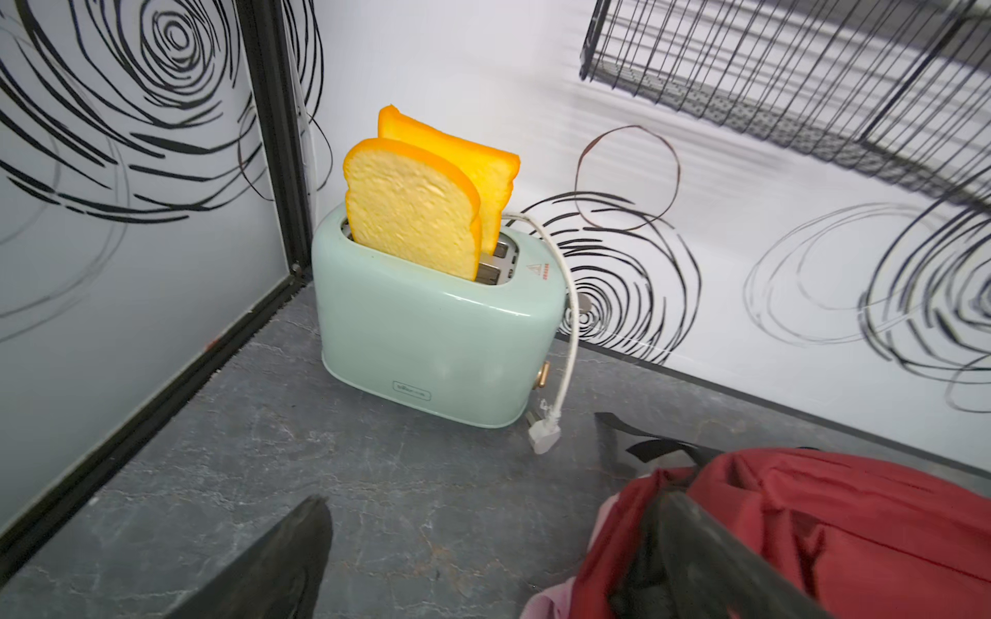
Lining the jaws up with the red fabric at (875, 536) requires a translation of two hundred thirty-six millimetres to the right and one hundred twenty-three millimetres down.
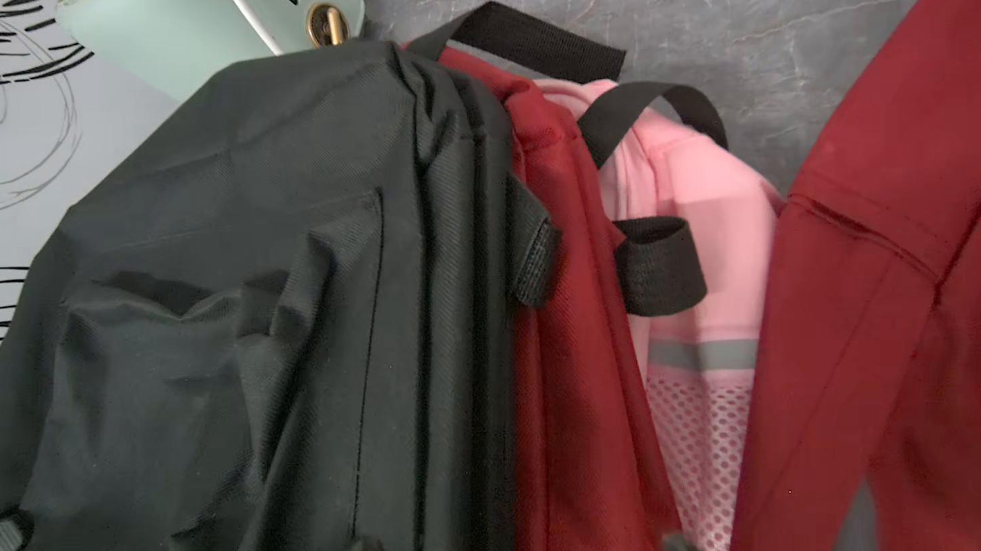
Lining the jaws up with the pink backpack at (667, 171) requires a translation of sixty millimetres to the right and thirty millimetres up.
